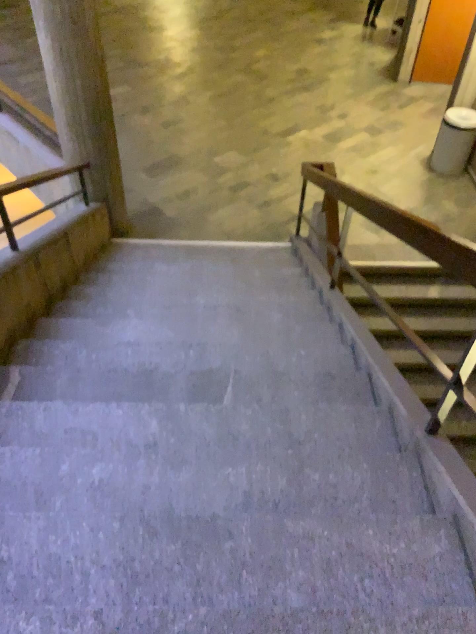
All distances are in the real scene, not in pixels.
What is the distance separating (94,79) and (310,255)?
2.45 meters

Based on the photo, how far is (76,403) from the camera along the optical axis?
7.63 ft

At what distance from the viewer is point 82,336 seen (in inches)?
117

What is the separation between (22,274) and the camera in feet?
10.1

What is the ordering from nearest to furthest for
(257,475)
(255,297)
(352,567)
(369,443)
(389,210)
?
(352,567) → (257,475) → (369,443) → (389,210) → (255,297)

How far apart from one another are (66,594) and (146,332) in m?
1.79

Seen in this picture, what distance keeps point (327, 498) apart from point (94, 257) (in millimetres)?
3376

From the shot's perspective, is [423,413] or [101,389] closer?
[423,413]

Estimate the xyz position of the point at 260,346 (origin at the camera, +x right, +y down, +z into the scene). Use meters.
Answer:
(0.13, 0.21, 2.96)

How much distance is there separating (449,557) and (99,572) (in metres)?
1.05

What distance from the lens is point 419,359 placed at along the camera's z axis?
2404 mm

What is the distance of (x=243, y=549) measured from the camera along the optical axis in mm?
1595

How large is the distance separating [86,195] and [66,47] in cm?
122

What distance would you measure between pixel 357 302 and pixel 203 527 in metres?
1.95

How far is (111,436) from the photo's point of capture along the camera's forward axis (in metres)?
2.06

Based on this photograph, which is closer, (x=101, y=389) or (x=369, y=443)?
(x=369, y=443)

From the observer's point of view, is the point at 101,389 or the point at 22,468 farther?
the point at 101,389

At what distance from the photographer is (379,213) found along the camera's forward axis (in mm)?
2494

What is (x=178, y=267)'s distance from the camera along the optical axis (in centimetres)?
428

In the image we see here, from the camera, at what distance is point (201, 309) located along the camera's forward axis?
11.2 ft

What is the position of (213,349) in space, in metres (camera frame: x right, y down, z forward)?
(-0.13, 0.22, 2.91)

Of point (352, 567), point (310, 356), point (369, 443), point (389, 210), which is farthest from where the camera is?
point (310, 356)

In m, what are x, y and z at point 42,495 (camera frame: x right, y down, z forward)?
(-0.66, 0.62, 1.77)
